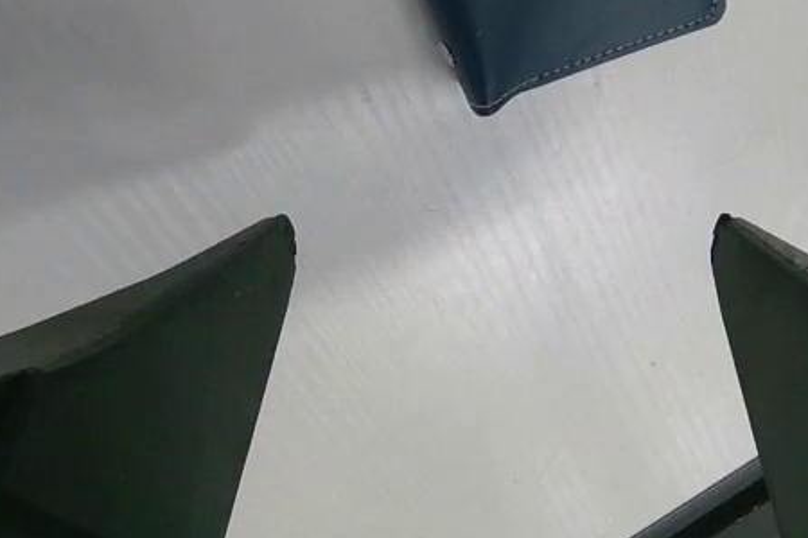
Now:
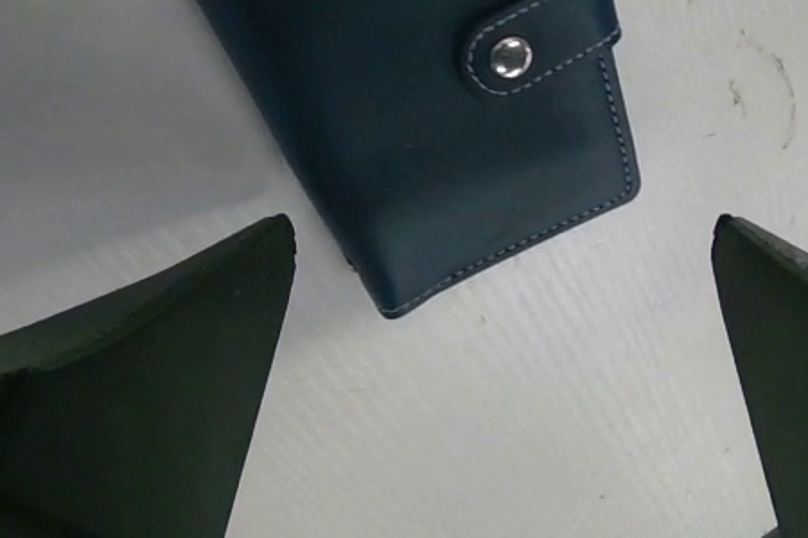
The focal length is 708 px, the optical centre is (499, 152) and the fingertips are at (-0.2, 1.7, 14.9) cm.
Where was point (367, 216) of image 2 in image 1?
out of view
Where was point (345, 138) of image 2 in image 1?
out of view
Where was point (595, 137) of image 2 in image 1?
out of view
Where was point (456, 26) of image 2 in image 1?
out of view
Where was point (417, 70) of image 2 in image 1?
out of view
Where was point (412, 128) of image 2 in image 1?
out of view
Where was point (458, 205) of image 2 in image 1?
[555, 0]
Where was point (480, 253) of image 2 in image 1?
[568, 57]
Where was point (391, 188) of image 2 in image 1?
out of view
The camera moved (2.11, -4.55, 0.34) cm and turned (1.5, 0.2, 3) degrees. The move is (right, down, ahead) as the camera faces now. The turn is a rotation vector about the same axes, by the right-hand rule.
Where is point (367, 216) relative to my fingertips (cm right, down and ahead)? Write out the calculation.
In image 1: out of view, so can't triangulate
Estimated depth ≈ 16.0 cm
Right of the camera = (x - centre x) × depth / focal length = (367 - 499) × 16.0 / 708 = -3.0 cm
Down from the camera = (y - centre y) × depth / focal length = (216 - 152) × 16.0 / 708 = 1.4 cm
From the fingertips = (right, down, depth) - fingertips = (-3.0, 1.4, 16.0) - (-0.2, 1.7, 14.9) = (-2.8, -0.3, 1.1) cm
Would the fingertips close on that exact spot? maybe
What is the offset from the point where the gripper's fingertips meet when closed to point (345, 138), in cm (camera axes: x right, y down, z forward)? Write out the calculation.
In image 1: out of view, so can't triangulate
Estimated depth ≈ 15.0 cm
Right of the camera = (x - centre x) × depth / focal length = (345 - 499) × 15.0 / 708 = -3.3 cm
Down from the camera = (y - centre y) × depth / focal length = (138 - 152) × 15.0 / 708 = -0.3 cm
From the fingertips = (right, down, depth) - fingertips = (-3.3, -0.3, 15.0) - (-0.2, 1.7, 14.9) = (-3.1, -2.0, 0.1) cm
Would the fingertips close on that exact spot? no
